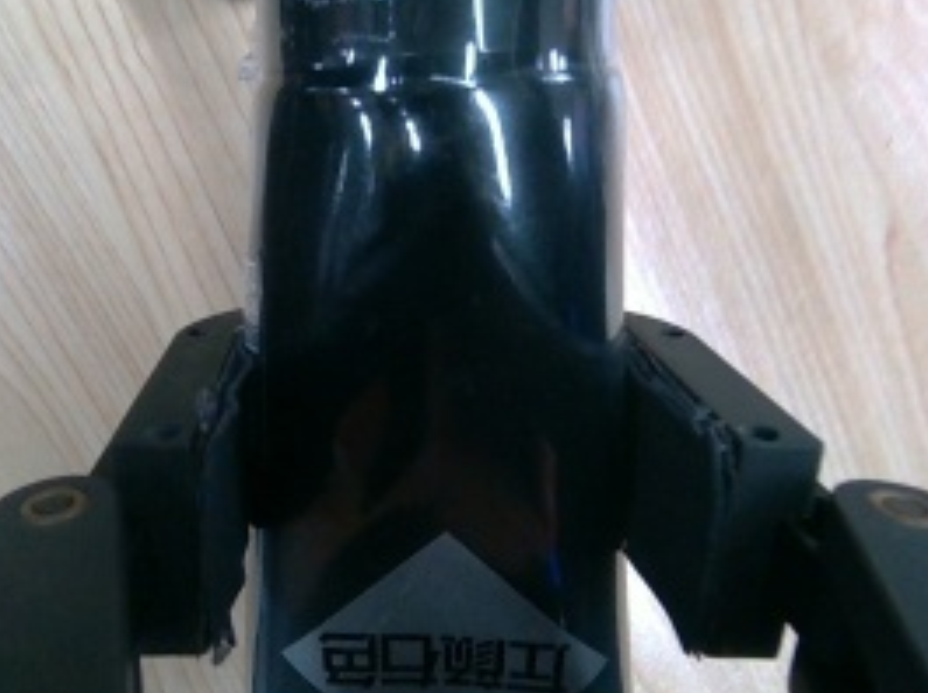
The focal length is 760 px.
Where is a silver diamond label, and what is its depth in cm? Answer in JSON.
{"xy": [439, 656], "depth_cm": 8.4}
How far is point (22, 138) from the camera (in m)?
0.19
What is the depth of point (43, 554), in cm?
6.2
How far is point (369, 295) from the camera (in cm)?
8.1
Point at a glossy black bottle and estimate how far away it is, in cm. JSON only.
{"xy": [439, 309], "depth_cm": 8.0}
